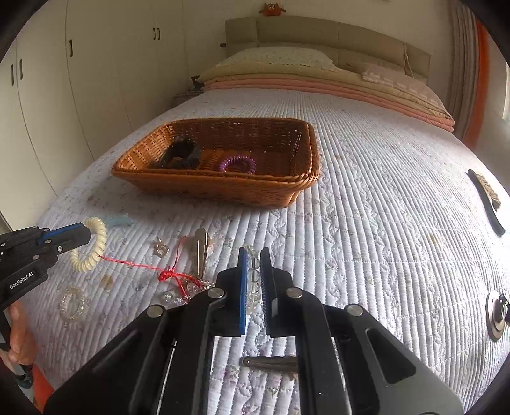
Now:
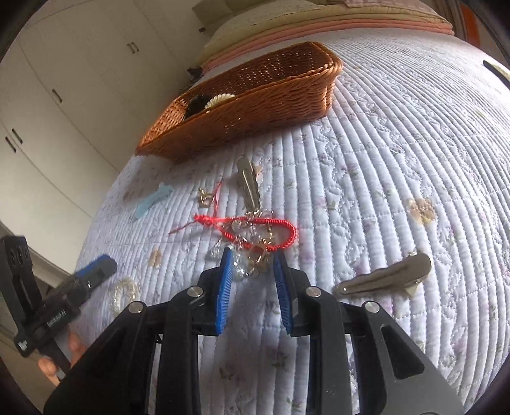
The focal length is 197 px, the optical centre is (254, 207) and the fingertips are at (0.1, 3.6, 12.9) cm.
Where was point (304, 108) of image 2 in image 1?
[269, 200]
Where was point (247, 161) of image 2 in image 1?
[204, 231]
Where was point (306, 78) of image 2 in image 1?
[280, 184]
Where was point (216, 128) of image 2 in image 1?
[189, 188]
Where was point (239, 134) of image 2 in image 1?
[207, 196]
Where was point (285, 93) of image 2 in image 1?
[257, 189]
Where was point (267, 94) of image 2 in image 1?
[239, 185]
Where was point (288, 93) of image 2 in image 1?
[260, 190]
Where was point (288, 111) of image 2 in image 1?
[254, 197]
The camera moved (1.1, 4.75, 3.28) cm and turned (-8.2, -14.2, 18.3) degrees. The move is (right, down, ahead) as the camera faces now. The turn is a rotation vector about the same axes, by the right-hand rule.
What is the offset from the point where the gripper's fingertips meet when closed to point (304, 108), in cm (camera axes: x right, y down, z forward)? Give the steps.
In image 1: (269, 200)
Lens distortion: too large to triangulate
Estimated depth ≈ 17.6 cm
Right of the camera ≈ 5.1 cm
Down from the camera ≈ -10.0 cm
Offset = (right, down, depth) - fingertips = (5.1, -10.0, 17.6) - (0.1, 3.6, 12.9) = (5.0, -13.6, 4.7) cm
Between the fingers? no
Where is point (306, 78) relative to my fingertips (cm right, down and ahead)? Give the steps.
In image 1: (280, 184)
Lens distortion: too large to triangulate
Estimated depth ≈ 13.3 cm
Right of the camera ≈ 4.3 cm
Down from the camera ≈ -10.7 cm
Offset = (right, down, depth) - fingertips = (4.3, -10.7, 13.3) - (0.1, 3.6, 12.9) = (4.2, -14.3, 0.4) cm
Between the fingers? no
